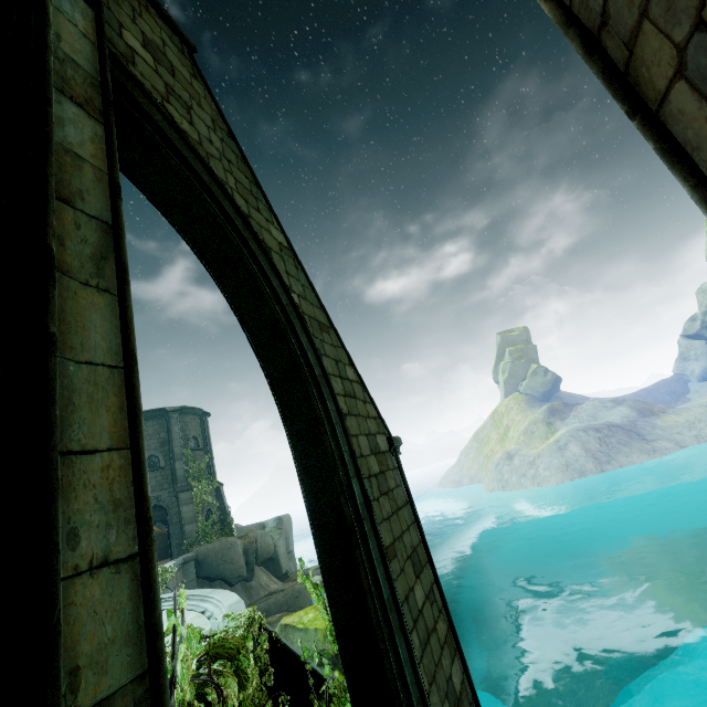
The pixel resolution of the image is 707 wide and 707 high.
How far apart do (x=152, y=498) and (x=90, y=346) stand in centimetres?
2561

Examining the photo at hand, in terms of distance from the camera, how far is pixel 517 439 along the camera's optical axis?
47.6 metres

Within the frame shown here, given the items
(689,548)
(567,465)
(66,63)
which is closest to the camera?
(66,63)

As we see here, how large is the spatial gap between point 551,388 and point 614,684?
54.7 meters

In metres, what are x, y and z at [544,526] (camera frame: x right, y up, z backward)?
(17.24, -15.64, -31.98)

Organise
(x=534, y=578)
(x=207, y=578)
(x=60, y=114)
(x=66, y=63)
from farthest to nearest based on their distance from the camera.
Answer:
(x=534, y=578) > (x=207, y=578) > (x=66, y=63) > (x=60, y=114)

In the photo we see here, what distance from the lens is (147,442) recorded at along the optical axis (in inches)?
956

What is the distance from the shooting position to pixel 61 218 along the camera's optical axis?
212cm

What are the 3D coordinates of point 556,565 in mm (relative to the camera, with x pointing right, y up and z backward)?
(15904, -16597, -27734)

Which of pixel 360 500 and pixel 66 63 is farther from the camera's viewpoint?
pixel 360 500

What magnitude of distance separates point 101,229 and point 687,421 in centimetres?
5084

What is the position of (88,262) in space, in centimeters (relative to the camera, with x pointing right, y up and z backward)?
(-162, 56, -217)

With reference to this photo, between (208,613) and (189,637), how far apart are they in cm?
466

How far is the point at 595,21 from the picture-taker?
6.15 feet

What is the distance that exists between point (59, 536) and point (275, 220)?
4.93m

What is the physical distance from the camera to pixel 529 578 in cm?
2828

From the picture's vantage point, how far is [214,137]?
15.4 ft

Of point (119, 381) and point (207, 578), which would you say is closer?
point (119, 381)

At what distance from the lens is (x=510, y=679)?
20250 mm

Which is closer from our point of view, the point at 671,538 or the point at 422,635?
the point at 422,635

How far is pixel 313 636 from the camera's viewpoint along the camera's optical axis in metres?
9.67

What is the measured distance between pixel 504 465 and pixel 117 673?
4885 cm

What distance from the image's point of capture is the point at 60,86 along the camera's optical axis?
252cm
